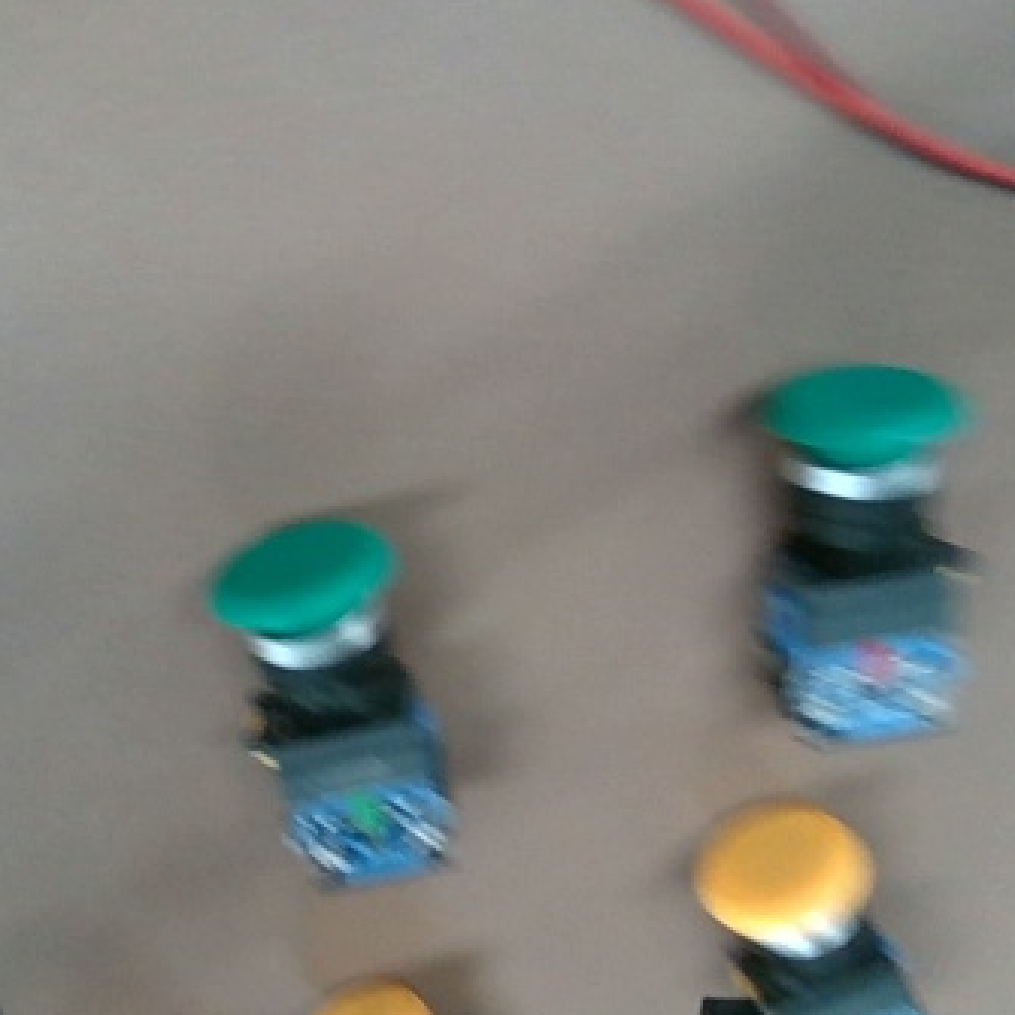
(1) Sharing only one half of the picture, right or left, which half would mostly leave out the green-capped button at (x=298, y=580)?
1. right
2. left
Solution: 1
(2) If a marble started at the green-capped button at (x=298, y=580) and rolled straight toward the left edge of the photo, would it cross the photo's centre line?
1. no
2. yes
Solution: 1
